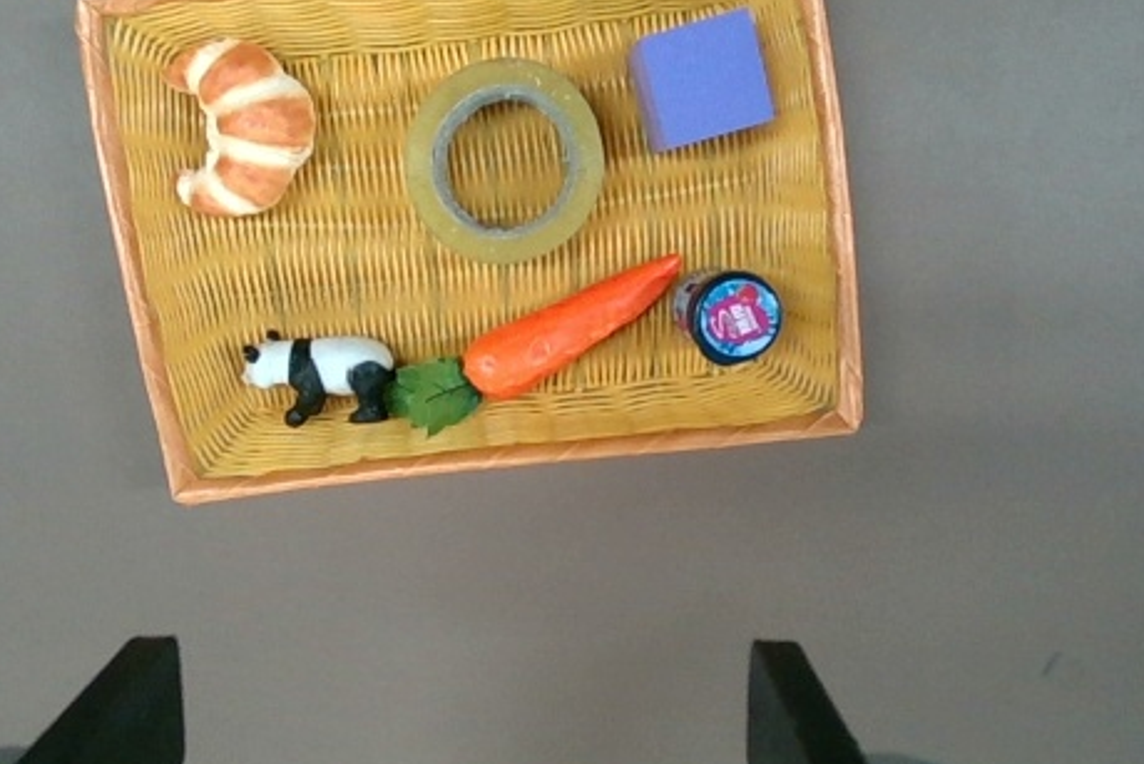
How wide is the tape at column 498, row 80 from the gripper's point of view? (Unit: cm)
10.8 centimeters.
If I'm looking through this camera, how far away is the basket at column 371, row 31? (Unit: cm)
55.3 centimeters.
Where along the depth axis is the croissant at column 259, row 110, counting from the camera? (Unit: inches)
20.7 inches.
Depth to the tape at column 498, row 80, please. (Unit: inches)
20.5 inches.
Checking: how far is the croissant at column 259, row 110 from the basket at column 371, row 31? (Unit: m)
0.082 meters.
